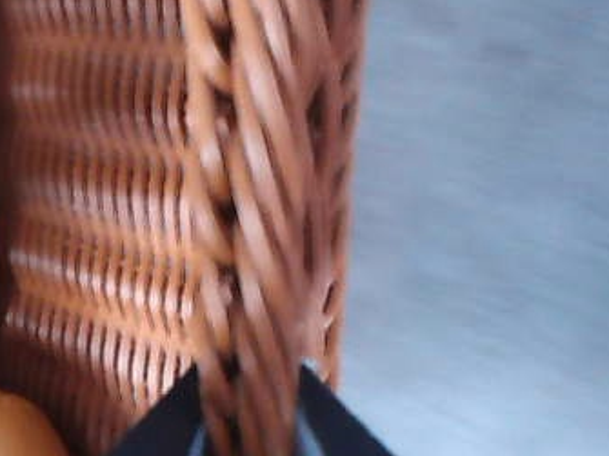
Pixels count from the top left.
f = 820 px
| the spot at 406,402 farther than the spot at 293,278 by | 171 millimeters |
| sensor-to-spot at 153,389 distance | 191 millimeters |
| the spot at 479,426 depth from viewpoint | 274 millimeters |
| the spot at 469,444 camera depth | 276 millimeters |
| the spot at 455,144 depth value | 261 millimeters |
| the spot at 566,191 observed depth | 253 millimeters |
